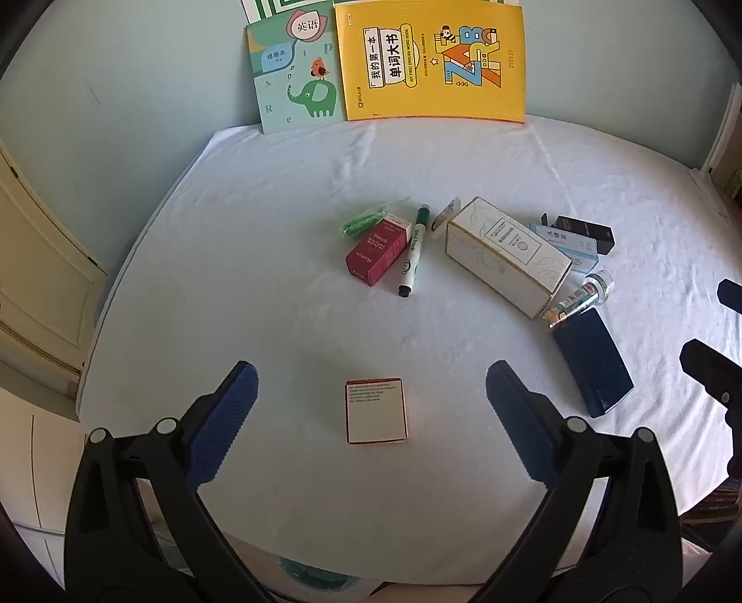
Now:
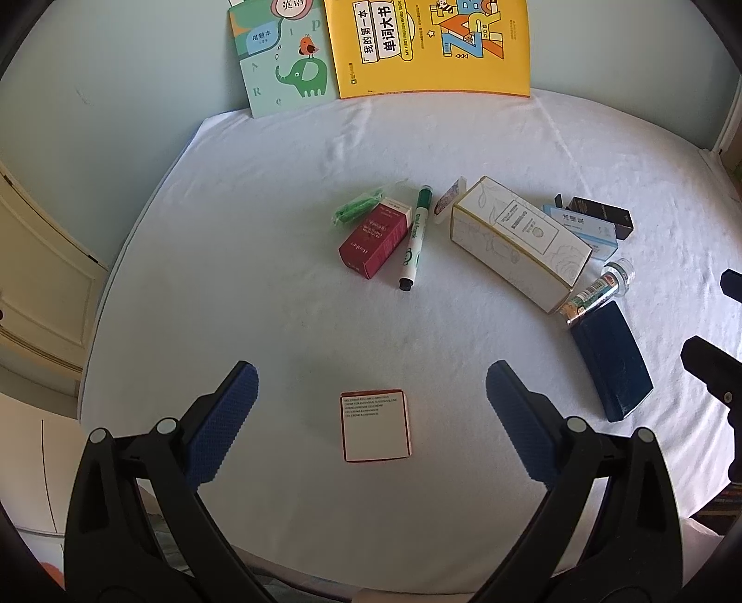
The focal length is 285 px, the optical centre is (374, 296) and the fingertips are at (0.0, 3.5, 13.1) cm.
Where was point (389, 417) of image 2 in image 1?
[389, 403]
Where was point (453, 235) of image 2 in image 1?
[448, 249]
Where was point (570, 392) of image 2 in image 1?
[553, 389]
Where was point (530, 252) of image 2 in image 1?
[515, 263]
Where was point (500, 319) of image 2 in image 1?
[489, 323]
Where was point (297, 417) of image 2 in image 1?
[302, 406]
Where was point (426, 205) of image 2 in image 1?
[424, 222]
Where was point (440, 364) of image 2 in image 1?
[435, 360]
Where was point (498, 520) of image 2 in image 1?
[494, 509]
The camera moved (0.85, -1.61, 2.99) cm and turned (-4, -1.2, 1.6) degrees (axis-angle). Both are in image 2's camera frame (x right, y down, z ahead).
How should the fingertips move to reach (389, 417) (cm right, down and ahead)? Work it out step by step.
Same point in image 1: (389, 403)
Lens distortion: small
With the camera's turn undone = (389, 403) rotated by (4, 1.2, -1.6) degrees = (397, 380)
Shift in y = 380 − 417 = -37 px
Pixels from centre = 380 − 296 = 84 px
Depth = (focal length × move down − pixels from centre × move ahead) ÷ shift = (285 × (-1.61) − 84 × 2.99) ÷ (-37) = (-458.85 − 251.16) ÷ (-37) = -710.01 ÷ (-37) = 19.2 cm
Right of the camera ≈ 1.1 cm
Down from the camera ≈ 8.7 cm
From the fingertips = (right, down, depth) − fingertips = (1.1, 8.7, 19.2) − (0.0, 3.5, 13.1) = (1.1, 5.2, 6.1) cm
Would the fingertips close on that exact spot? no
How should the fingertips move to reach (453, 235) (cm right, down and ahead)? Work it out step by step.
Same point in image 1: (448, 249)
Lens distortion: small
With the camera's turn undone = (448, 249) rotated by (4, 1.2, -1.6) degrees = (454, 226)
Shift in y = 226 − 235 = -9 px, too small to triangulate
Depth by eye ≈ 26.5 cm
Right of the camera ≈ 7.8 cm
Down from the camera ≈ -5.9 cm
From the fingertips = (right, down, depth) − fingertips = (7.8, -5.9, 26.5) − (0.0, 3.5, 13.1) = (7.8, -9.4, 13.4) cm
Would the fingertips close on that exact spot? no
